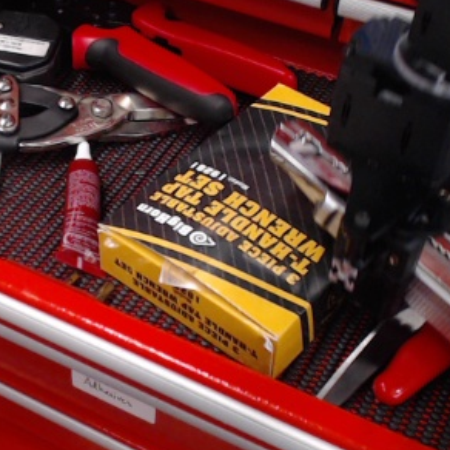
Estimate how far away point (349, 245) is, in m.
0.326
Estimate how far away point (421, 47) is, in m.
0.308
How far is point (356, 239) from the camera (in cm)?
31.7
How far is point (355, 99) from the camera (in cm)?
33.2
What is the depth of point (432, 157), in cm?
32.4
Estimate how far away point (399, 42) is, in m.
0.319
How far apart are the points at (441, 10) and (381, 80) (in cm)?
3.4
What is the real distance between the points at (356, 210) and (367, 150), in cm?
2.8
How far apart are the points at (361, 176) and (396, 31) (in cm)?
5.2
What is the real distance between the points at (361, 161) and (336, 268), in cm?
4.2
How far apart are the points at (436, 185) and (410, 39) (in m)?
0.055
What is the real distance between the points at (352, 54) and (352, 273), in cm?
7.6
